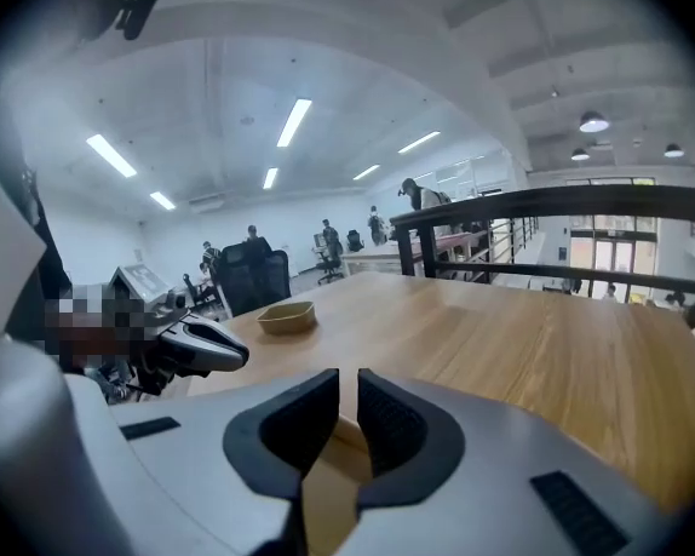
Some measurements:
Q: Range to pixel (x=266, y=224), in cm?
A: 522.3 cm
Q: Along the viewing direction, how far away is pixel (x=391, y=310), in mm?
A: 490 mm
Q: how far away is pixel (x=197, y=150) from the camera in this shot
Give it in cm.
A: 257.4 cm
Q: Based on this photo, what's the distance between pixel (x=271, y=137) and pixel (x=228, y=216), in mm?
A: 2623 mm
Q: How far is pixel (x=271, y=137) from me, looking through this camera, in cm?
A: 327.3 cm
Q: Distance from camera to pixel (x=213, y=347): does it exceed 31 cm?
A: no
